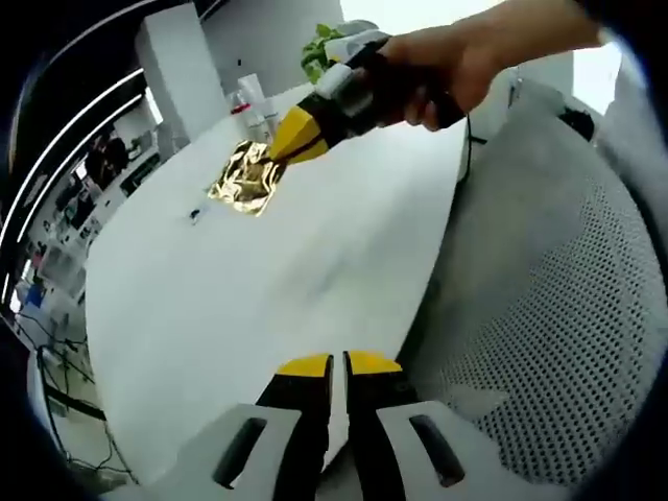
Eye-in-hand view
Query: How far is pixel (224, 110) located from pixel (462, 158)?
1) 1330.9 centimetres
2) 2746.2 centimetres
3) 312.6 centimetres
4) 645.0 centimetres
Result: 3
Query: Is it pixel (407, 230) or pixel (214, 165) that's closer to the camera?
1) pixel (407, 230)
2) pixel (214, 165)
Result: 1
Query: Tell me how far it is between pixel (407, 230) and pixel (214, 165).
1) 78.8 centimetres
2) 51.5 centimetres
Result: 2
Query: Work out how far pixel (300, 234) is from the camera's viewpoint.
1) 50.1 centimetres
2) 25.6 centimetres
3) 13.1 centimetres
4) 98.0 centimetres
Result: 2
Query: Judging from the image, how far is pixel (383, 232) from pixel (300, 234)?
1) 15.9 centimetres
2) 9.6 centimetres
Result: 2
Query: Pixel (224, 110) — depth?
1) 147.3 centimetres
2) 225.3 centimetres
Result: 2
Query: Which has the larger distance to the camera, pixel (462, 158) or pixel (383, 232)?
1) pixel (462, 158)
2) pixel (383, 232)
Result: 1
